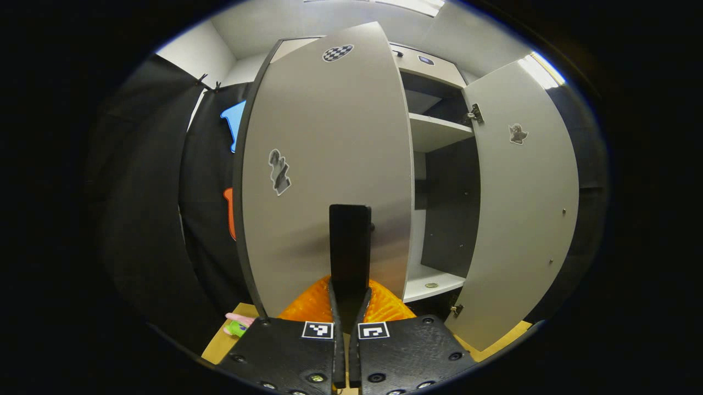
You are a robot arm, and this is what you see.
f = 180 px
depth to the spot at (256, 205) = 21.7 cm
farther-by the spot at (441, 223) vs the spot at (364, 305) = 40.4 cm
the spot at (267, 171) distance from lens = 21.0 cm
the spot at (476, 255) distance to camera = 31.4 cm
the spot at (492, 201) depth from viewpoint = 27.8 cm
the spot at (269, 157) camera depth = 20.8 cm
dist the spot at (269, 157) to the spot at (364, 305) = 21.5 cm
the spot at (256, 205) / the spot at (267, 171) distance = 5.4 cm
